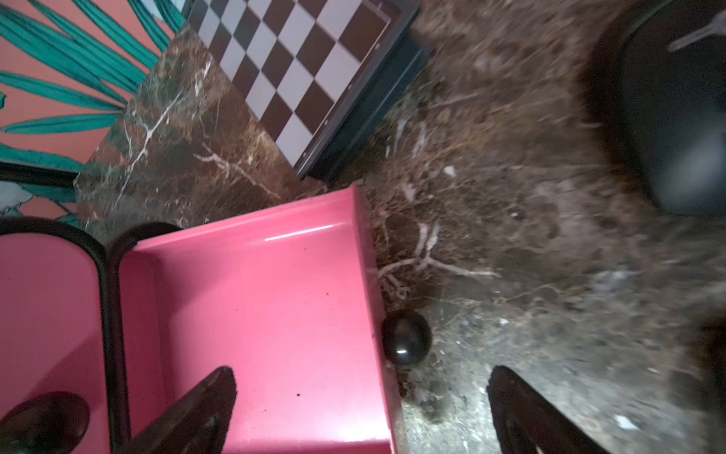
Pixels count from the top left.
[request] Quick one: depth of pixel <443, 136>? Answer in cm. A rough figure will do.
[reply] 18 cm.
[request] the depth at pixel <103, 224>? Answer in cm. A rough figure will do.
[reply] 48 cm.
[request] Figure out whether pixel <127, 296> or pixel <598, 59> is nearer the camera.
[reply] Pixel <598, 59>.
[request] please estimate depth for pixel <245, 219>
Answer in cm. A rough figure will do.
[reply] 16 cm.
